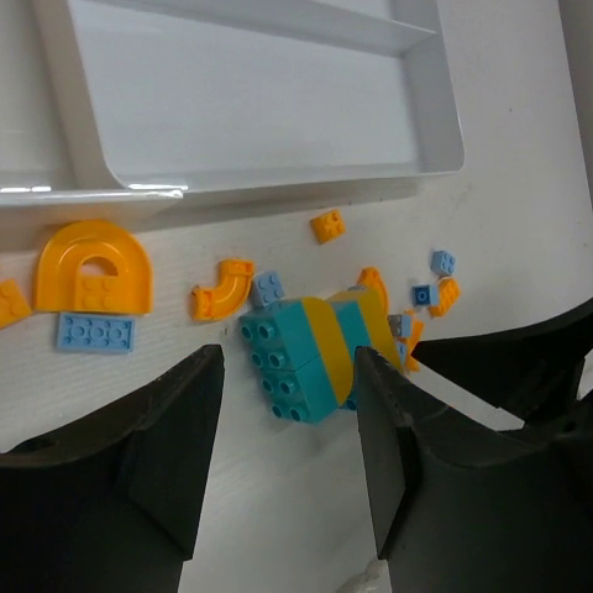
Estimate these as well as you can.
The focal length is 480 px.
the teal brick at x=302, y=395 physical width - 35 millimetres
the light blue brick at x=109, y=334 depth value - 213 millimetres
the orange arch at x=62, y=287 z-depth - 200 millimetres
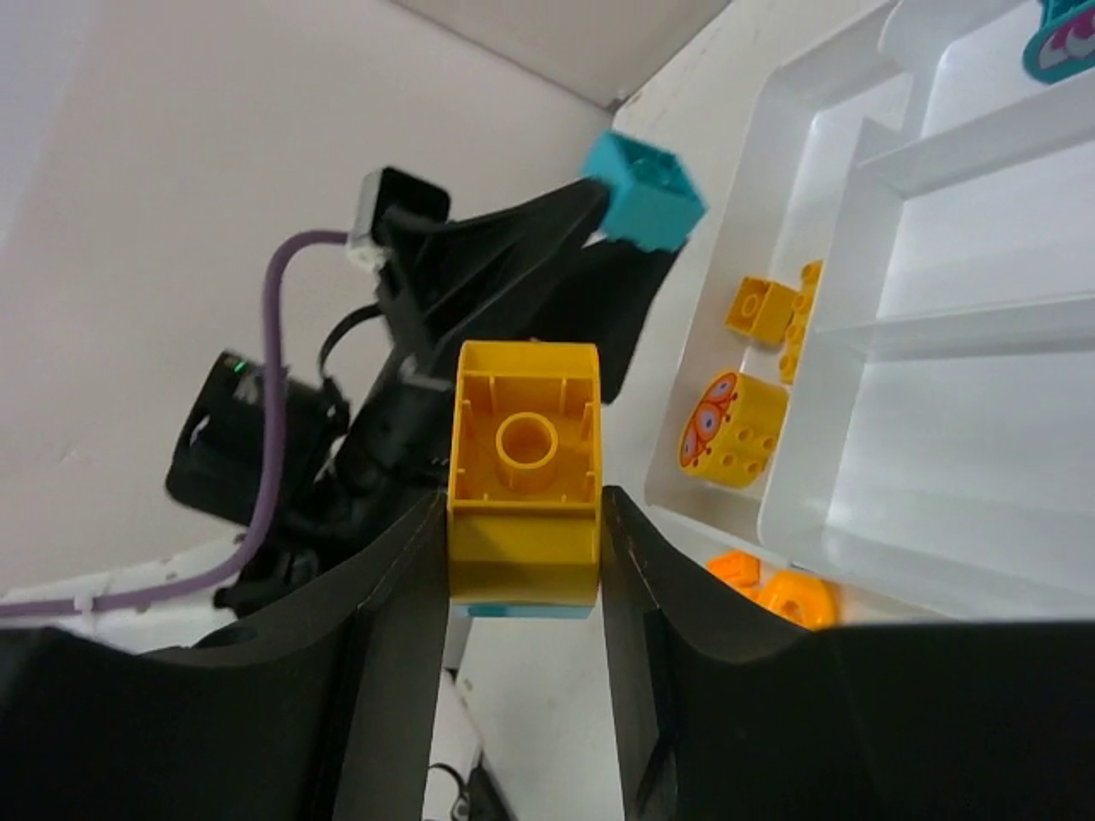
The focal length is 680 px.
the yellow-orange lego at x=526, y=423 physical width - 31 millimetres
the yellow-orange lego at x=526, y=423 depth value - 147 millimetres
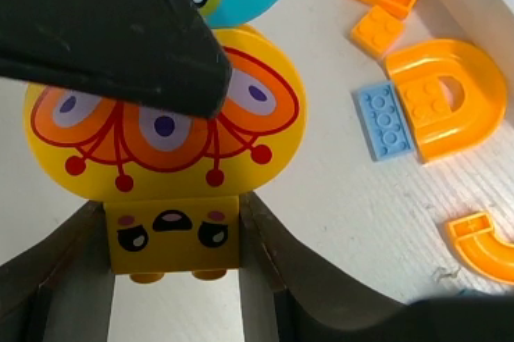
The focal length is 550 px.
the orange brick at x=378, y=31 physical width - 16 millimetres
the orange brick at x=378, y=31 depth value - 232 millimetres
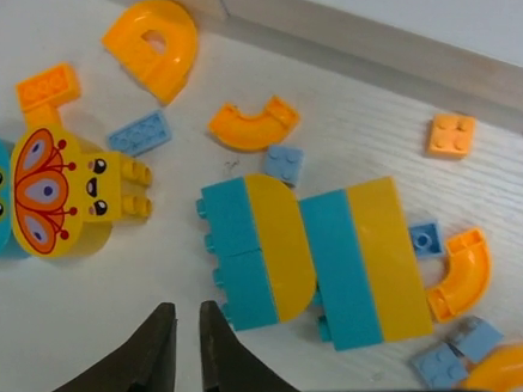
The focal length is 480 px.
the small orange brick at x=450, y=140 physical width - 16 millimetres
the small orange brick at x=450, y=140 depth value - 198 millimetres
